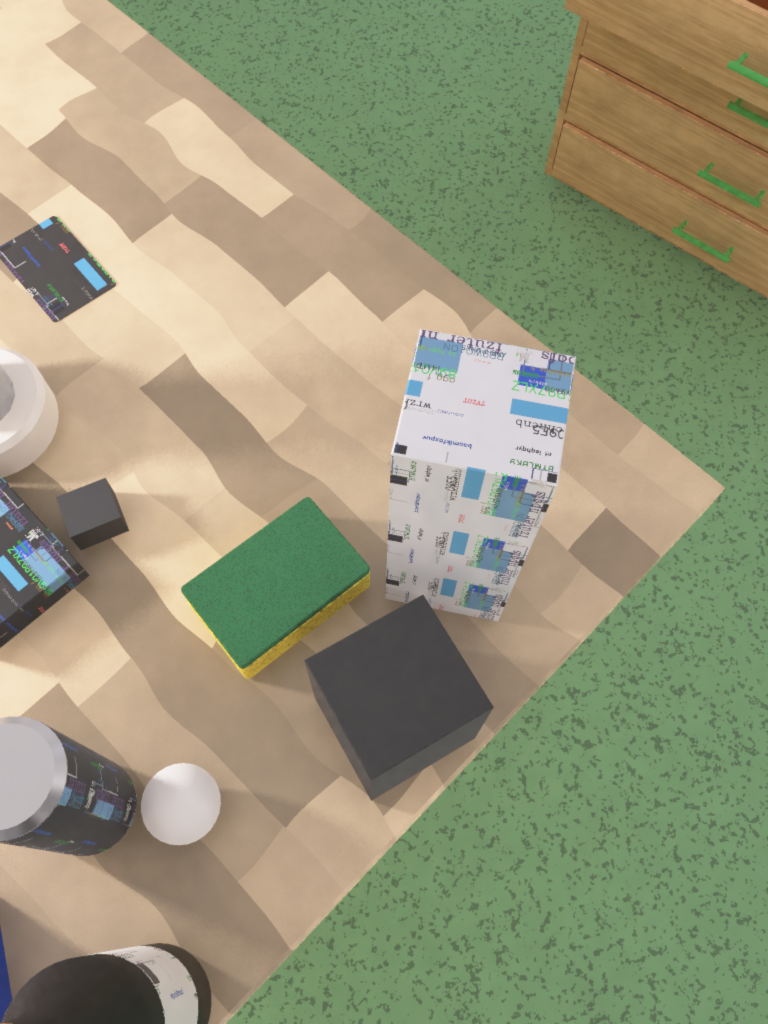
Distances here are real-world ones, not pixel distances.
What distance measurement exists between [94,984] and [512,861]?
107.6cm

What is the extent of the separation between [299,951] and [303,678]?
89.3 centimetres

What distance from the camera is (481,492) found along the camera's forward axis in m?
0.395

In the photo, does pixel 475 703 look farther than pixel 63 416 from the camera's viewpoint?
No

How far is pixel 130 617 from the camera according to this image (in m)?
0.553

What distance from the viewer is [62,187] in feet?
2.274

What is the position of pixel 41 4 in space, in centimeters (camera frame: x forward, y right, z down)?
(77.7, -29.9, -44.4)

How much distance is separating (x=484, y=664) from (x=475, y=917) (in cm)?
88.8

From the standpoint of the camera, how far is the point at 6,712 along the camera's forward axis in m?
0.529

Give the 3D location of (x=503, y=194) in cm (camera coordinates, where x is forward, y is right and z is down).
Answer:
(182.9, 24.6, -65.3)

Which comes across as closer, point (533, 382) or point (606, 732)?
point (533, 382)

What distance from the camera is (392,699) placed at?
0.442 meters

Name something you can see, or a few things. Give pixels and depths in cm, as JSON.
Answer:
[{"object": "ball", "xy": [180, 804], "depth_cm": 46.9}, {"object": "card", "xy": [55, 268], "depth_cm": 66.0}]

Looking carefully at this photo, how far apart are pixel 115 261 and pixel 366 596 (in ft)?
1.062

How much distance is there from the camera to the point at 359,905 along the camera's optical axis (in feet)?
4.215

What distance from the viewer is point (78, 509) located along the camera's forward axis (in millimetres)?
558

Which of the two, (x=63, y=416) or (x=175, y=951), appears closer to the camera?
(x=175, y=951)

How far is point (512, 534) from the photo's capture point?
0.430m
